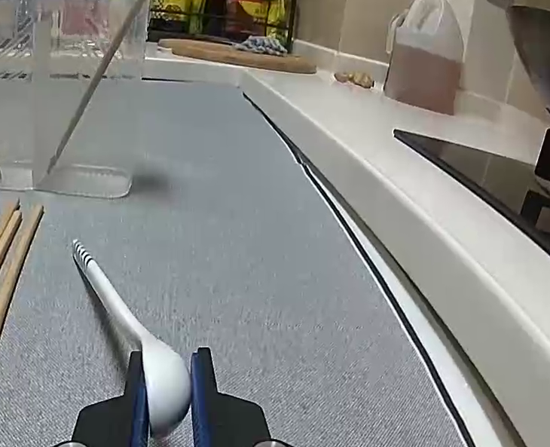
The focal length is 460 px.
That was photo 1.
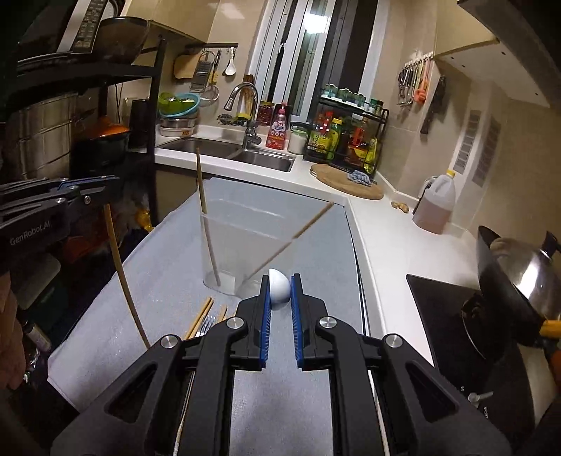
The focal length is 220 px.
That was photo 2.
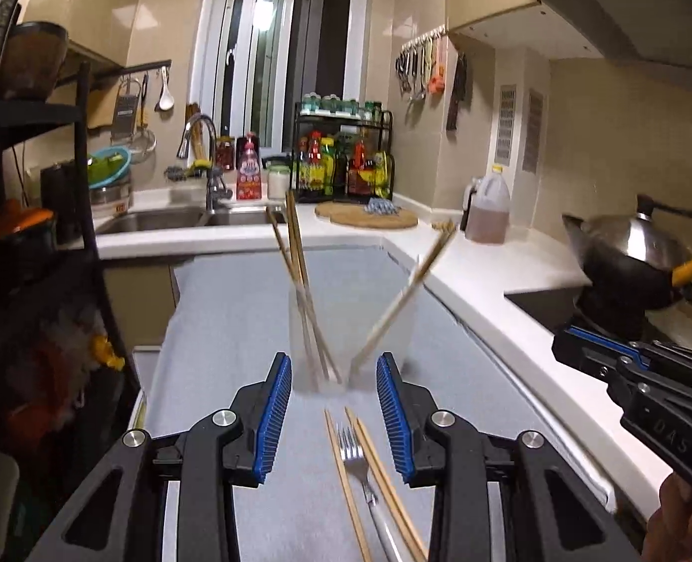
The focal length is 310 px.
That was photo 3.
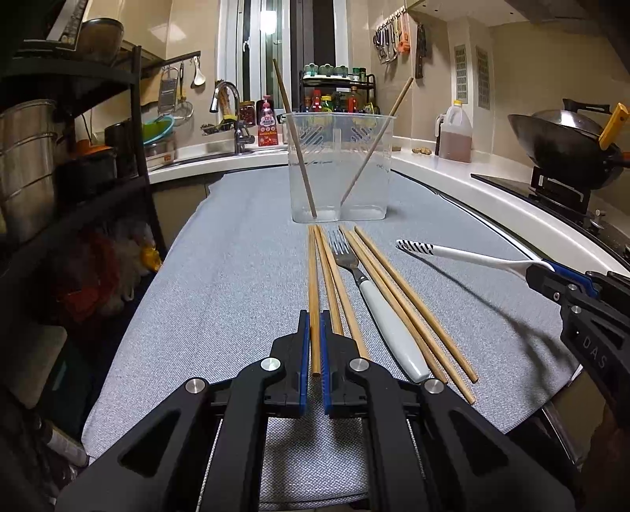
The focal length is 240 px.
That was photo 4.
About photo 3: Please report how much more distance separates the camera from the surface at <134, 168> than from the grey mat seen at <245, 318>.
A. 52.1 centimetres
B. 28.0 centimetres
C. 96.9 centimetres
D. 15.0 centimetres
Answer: A
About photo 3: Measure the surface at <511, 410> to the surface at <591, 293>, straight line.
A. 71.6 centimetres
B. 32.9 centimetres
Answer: B
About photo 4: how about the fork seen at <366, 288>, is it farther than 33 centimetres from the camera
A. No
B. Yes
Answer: A
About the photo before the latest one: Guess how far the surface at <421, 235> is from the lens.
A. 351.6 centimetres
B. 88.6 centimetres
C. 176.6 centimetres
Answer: B
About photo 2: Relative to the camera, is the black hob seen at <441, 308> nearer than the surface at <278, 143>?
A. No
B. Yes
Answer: B
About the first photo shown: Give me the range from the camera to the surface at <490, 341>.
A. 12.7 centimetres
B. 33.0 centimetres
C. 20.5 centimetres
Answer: C
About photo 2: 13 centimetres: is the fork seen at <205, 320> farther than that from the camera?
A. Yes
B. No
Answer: A
